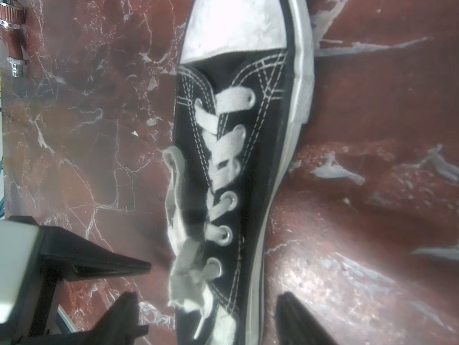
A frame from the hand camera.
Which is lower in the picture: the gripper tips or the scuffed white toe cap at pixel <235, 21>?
The gripper tips are lower in the picture.
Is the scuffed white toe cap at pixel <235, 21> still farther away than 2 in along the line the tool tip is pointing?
Yes
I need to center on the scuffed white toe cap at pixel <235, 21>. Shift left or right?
Right for the scuffed white toe cap at pixel <235, 21>.
